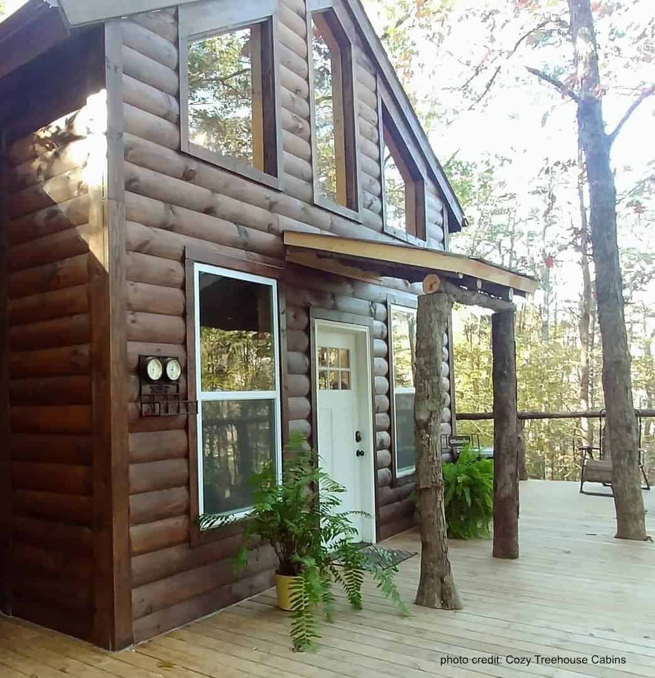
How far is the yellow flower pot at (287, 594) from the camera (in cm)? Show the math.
Opposite edges: (286, 575), (282, 610)
Actual span ≈ 22.3 cm
Apparent span = √((286 - 282)² + (610 - 575)²) = 35 px
Focal length ≈ 610 px
Depth = focal length · actual span / apparent span = 610 · 22.3 / 35 = 388.7 cm
